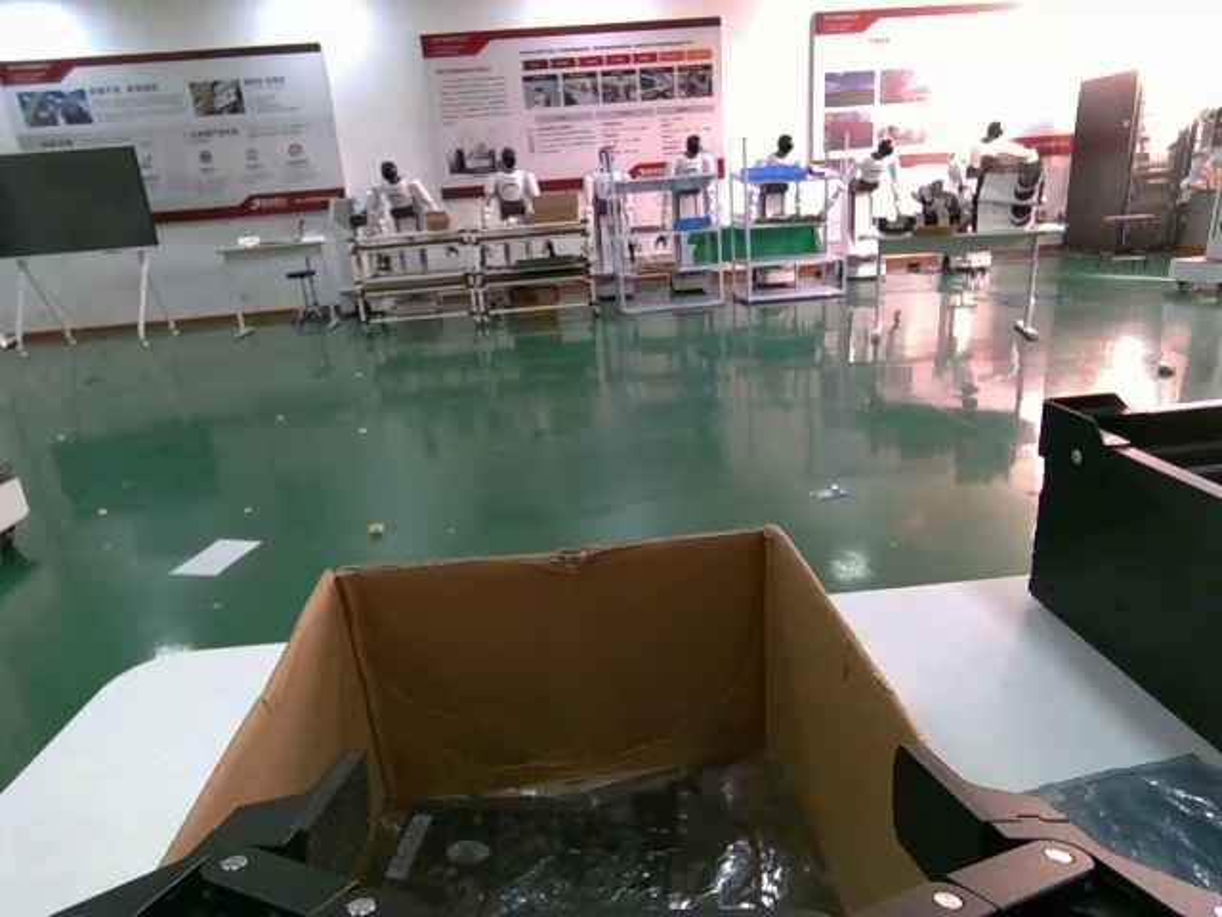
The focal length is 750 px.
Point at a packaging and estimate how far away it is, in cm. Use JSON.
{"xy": [499, 673], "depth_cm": 41.7}
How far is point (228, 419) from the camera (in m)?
4.53
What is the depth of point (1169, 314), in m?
4.80
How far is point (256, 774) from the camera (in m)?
0.30
